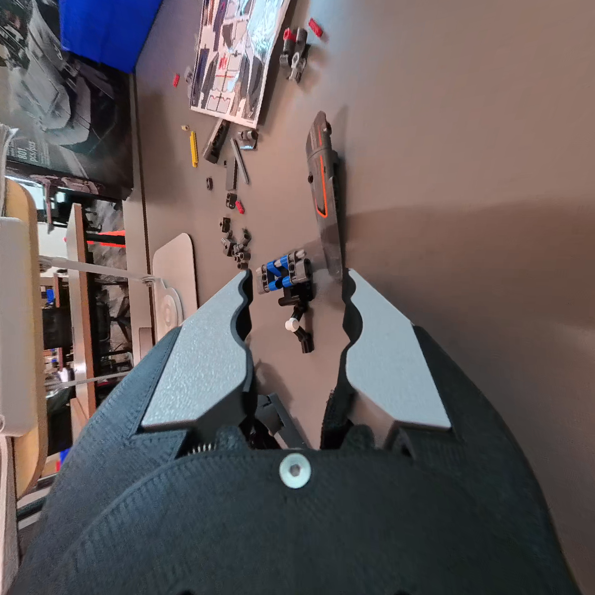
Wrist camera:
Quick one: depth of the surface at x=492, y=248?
The surface at x=492, y=248 is at a depth of 4.6 inches.
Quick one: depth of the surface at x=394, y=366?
The distance between the camera and the surface at x=394, y=366 comes out to 3.0 inches.
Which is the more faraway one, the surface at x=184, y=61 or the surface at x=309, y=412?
Of the pair the surface at x=184, y=61 and the surface at x=309, y=412, the one farther out is the surface at x=184, y=61.
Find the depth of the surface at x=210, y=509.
In camera coordinates, the surface at x=210, y=509 has a depth of 1.7 inches.
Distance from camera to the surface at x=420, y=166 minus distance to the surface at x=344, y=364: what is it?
Seen from the camera, the surface at x=420, y=166 lies further off than the surface at x=344, y=364 by about 2.3 inches.
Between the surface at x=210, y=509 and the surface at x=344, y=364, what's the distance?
A straight line from the surface at x=210, y=509 to the surface at x=344, y=364 would be 1.9 inches long.
